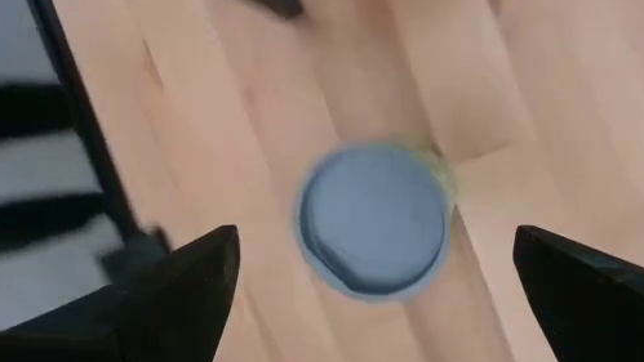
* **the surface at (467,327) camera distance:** 212 mm
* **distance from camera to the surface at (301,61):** 222 mm
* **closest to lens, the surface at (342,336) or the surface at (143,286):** The surface at (143,286)
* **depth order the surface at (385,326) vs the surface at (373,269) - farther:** The surface at (385,326)
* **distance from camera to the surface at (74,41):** 270 mm
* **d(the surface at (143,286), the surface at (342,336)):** 183 mm
